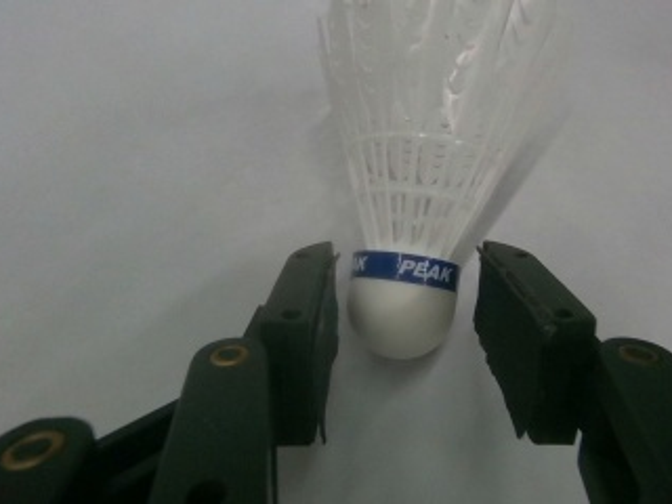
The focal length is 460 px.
Prompt: Can you tell me whether the surface at 87,49 or the white shuttlecock @ 412,211 is closer to the camera?
Response: white shuttlecock @ 412,211

Prompt: Distance between the white shuttlecock @ 412,211 and the surface at 448,53 please
In cm, please. Number only.
Response: 2.9

Prompt: please estimate depth for the surface at 448,53
In cm, please. Number only.
Response: 8.0

Prompt: distance camera the surface at 345,444
In cm, please. Number only.
Response: 11.0

Prompt: What depth would a depth sensor at the camera report for the surface at 456,423 (cm)? Number only.
Response: 11.4

Prompt: Estimate the camera's range to the surface at 610,238. In cm, please. Number only.
Response: 13.8

